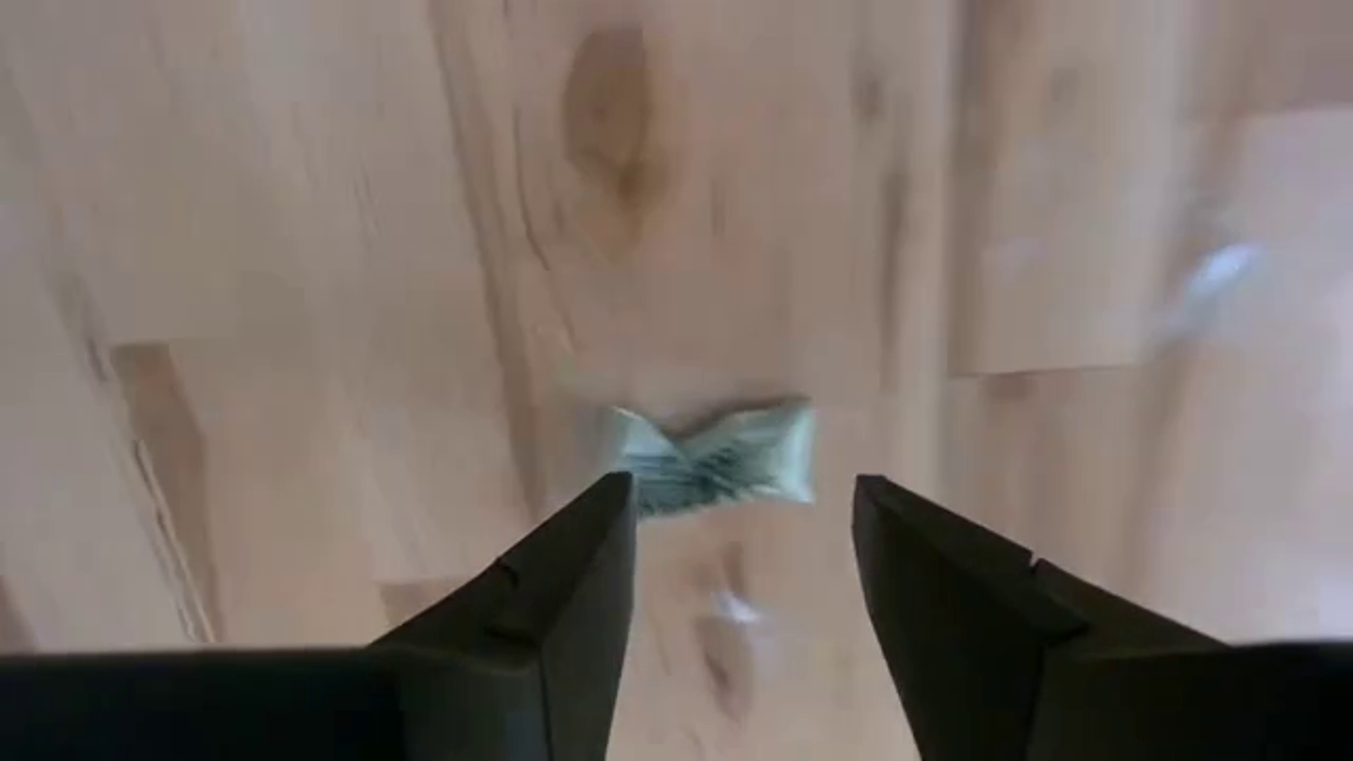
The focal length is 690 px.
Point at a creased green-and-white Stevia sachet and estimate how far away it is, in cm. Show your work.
Position in the image: (709, 459)
Endpoints: (607, 465), (810, 453)
Size in pixels = √((810 − 607)² + (465 − 453)²) = 203 px
Actual size ≈ 4.4 cm
Distance = focal length × actual size / size in pixels = 690 × 4.4 / 203 = 15.0 cm
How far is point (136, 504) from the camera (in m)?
0.151
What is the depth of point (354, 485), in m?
0.151
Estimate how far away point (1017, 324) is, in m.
0.144
